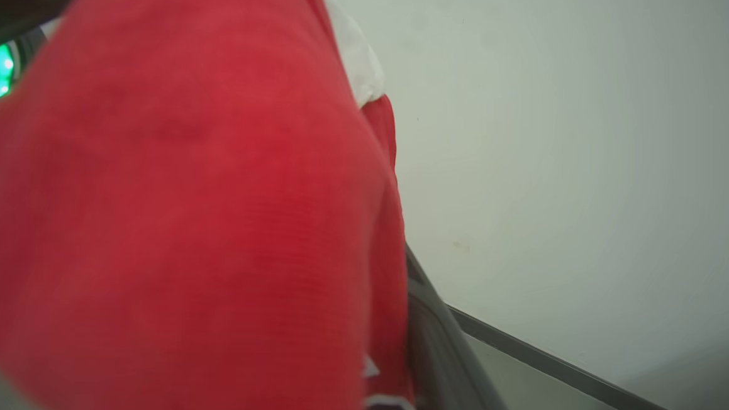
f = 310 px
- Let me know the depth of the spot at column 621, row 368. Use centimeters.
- 43 cm
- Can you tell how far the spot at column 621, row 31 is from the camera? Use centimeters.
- 32 cm
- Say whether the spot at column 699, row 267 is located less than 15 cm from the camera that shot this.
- no
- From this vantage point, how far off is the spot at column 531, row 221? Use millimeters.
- 448 mm
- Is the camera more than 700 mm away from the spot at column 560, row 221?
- no
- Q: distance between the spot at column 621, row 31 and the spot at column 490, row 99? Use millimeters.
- 145 mm
